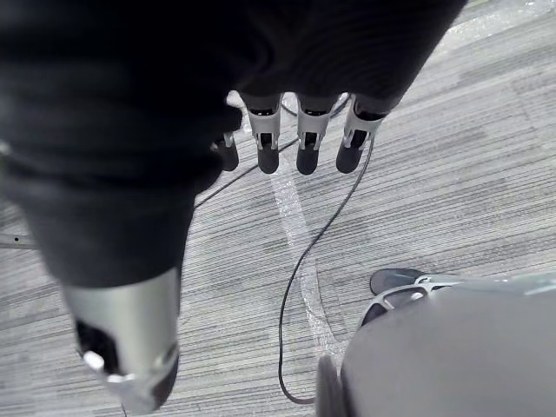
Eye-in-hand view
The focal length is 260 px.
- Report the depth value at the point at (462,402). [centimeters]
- ~14.0 cm
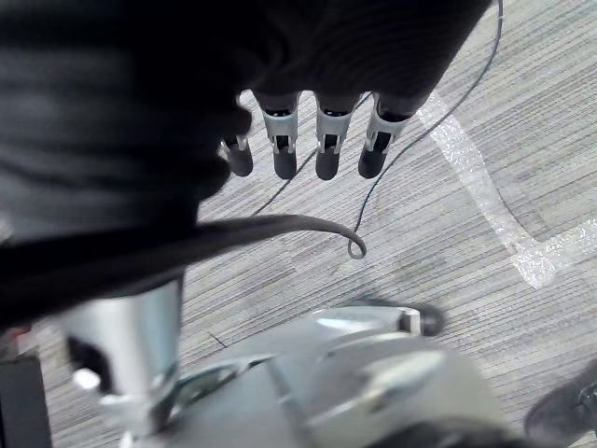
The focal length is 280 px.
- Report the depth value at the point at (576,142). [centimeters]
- ~47.7 cm
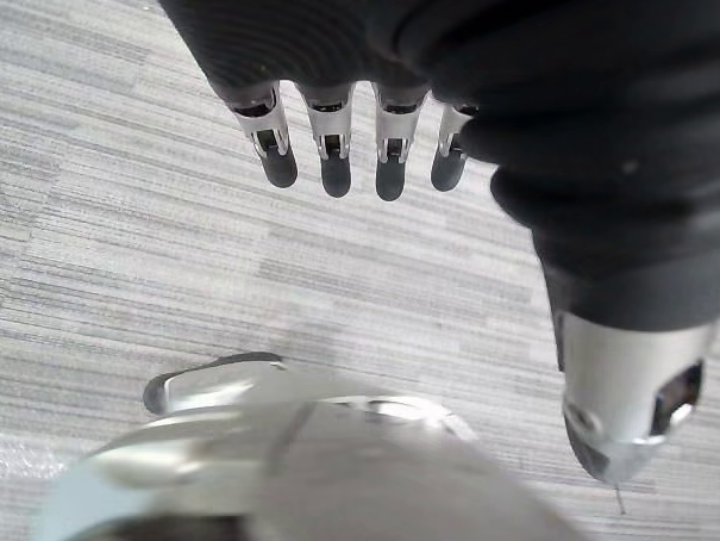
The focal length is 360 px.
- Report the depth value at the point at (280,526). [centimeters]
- ~14.8 cm
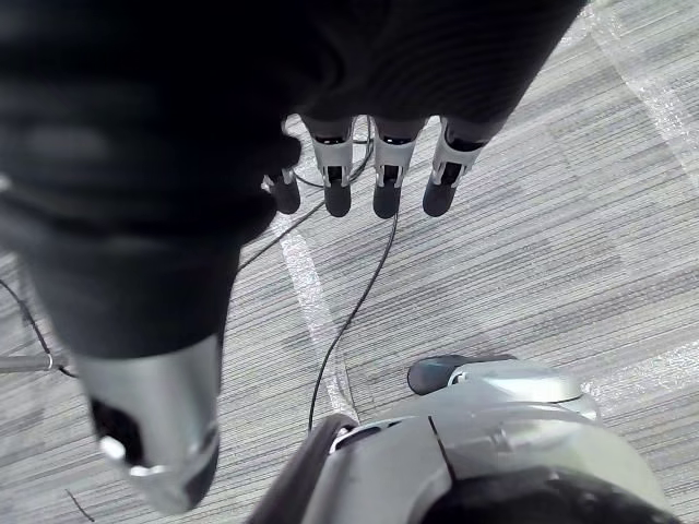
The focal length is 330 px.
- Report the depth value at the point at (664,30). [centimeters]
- ~55.2 cm
